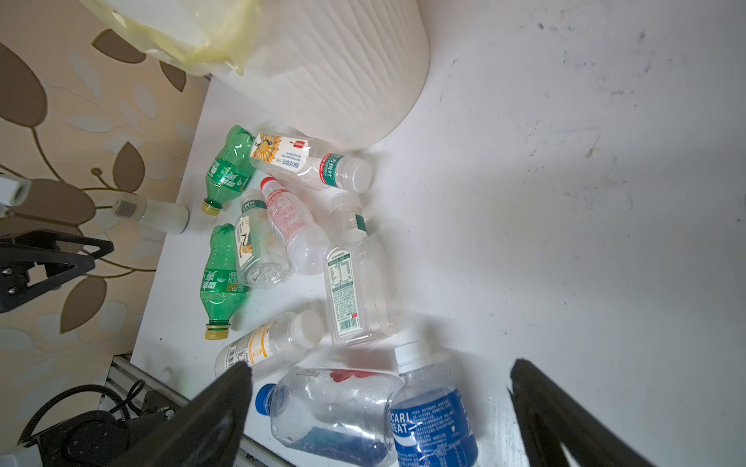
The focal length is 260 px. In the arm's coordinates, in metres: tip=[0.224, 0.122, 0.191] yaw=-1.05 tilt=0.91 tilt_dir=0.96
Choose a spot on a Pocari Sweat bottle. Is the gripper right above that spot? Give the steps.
Pocari Sweat bottle: pixel (433, 436)
Going straight down, the gripper lands at: (473, 342)
Gap right in the picture ≈ -0.024 m
Gap up in the picture ≈ -0.058 m
Picture right, in the arm's axes = (cos(yaw), sin(yaw)) = (cos(-1.05), sin(-1.05)) = (0.498, -0.867)
Picture up, in the arm's axes = (-sin(yaw), cos(yaw)) = (0.867, 0.498)
Move = gap right * picture right + gap up * picture up = -0.024 * (0.498, -0.867) + (-0.058) * (0.867, 0.498) = (-0.062, -0.008) m
Goal = tip + move = (0.224, 0.122) + (-0.062, -0.008) = (0.162, 0.114) m
Distance to move = sqrt((-0.062)^2 + (-0.008)^2) = 0.063 m
Lined up (within 0.02 m)? 0.063 >= 0.02, so no
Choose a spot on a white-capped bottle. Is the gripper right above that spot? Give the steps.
White-capped bottle: pixel (283, 156)
Going straight down, the gripper lands at: (473, 342)
Gap right in the picture ≈ -0.215 m
Gap up in the picture ≈ 0.219 m
Picture right, in the arm's axes = (cos(yaw), sin(yaw)) = (cos(-1.05), sin(-1.05)) = (0.498, -0.867)
Picture up, in the arm's axes = (-sin(yaw), cos(yaw)) = (0.867, 0.498)
Move = gap right * picture right + gap up * picture up = -0.215 * (0.498, -0.867) + 0.219 * (0.867, 0.498) = (0.083, 0.295) m
Goal = tip + move = (0.224, 0.122) + (0.083, 0.295) = (0.307, 0.417) m
Distance to move = sqrt(0.083^2 + 0.295^2) = 0.306 m
Lined up (within 0.02 m)? 0.306 >= 0.02, so no
